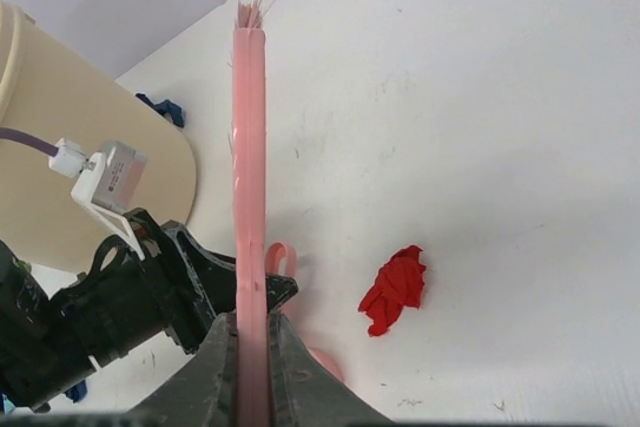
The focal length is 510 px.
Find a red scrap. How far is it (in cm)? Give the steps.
Location: (400, 284)
Edge pixels: (377, 273), (409, 306)
Apparent span = sqrt((409 - 377)**2 + (306 - 273)**2) = 46 px
Real span ~ 3.3 cm
Depth = focal length * real span / apparent span = 510 * 3.3 / 46 = 36.6 cm
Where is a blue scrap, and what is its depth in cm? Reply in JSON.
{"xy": [173, 107], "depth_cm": 64.6}
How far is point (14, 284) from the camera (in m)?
0.278
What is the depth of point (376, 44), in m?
0.482
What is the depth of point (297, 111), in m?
0.522
